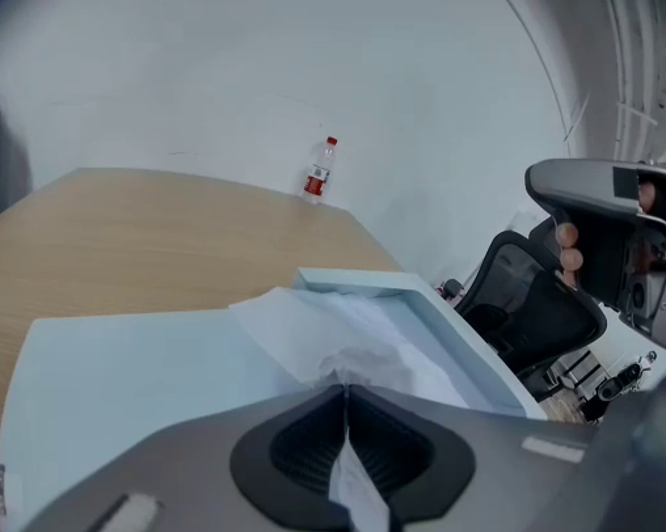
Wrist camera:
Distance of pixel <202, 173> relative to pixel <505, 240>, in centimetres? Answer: ~100.5 centimetres
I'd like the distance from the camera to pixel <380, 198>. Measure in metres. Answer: ~0.826 metres
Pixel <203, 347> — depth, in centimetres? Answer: ~15.1 centimetres
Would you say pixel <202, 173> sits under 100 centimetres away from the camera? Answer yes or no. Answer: Yes
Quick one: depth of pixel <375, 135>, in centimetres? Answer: ~65.6 centimetres
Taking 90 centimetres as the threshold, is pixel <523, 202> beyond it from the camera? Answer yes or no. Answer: Yes
